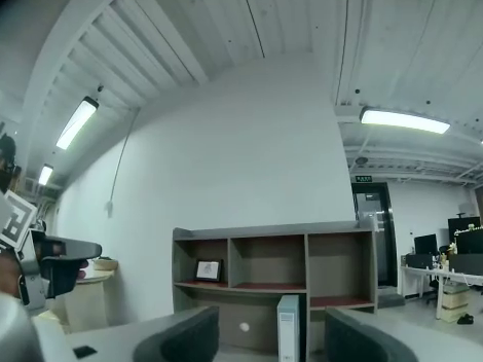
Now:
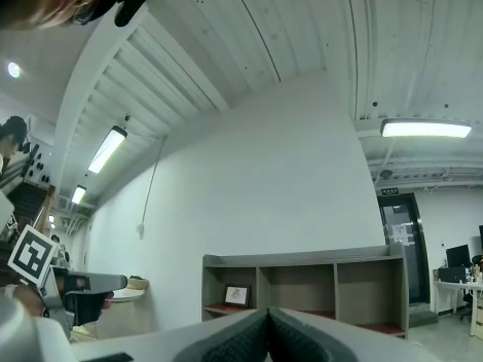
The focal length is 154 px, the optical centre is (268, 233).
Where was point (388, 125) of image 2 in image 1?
[368, 113]
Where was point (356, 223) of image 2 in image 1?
[328, 199]
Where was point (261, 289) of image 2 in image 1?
[232, 263]
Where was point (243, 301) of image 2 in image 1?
[214, 276]
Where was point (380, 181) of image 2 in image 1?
[355, 168]
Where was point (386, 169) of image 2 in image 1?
[362, 156]
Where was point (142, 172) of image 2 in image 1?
[112, 146]
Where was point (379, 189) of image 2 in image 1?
[353, 176]
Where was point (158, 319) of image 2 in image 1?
[128, 298]
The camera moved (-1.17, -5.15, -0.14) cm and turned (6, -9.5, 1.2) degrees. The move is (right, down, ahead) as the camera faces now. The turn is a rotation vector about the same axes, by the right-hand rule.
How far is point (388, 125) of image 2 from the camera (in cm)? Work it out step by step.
Same point in image 1: (368, 113)
Lens distortion: too large to triangulate
Depth by eye ≈ 103.1 cm
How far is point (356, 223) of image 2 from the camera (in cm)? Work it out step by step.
Same point in image 1: (328, 199)
Lens distortion: too large to triangulate
Depth by eye ≈ 65.0 cm
